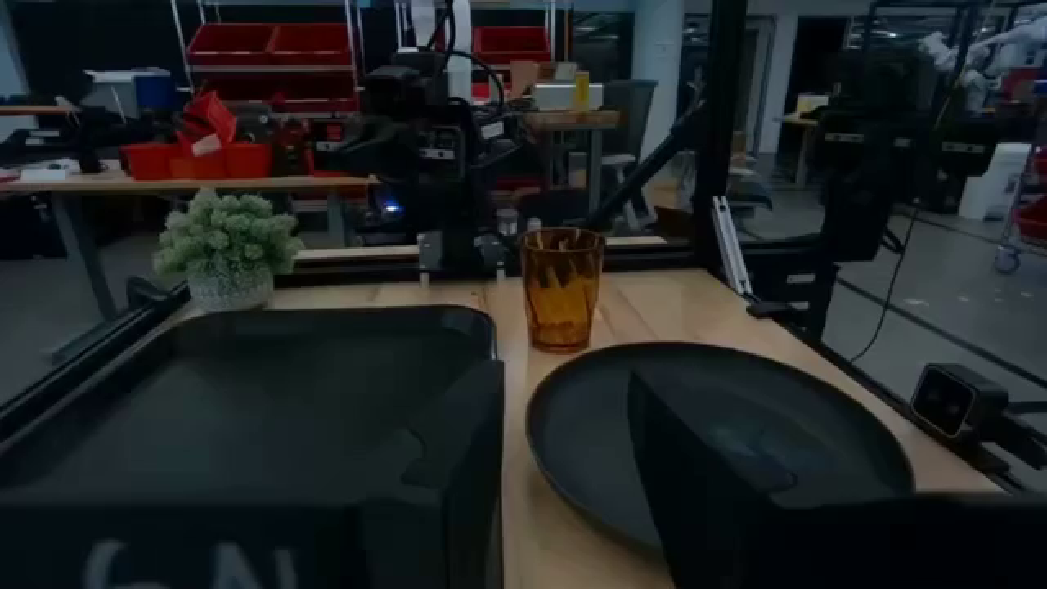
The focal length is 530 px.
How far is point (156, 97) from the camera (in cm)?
385.2
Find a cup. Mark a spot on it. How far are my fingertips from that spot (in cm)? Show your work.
Where the fingertips would meet: at (576, 392), depth ≈ 11.0 cm
Cup: at (561, 252), depth ≈ 49.8 cm
Ahead = object depth - fingertip depth = 49.8 - 11.0 = 38.8 cm
Right of the fingertips ≈ 2.2 cm
Down from the fingertips ≈ -6.3 cm
Distance = √(ahead² + right² + down²) = √(38.8² + 2.2² + (-6.3)²) = 39.4 cm
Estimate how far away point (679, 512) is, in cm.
8.2
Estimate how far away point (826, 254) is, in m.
0.82
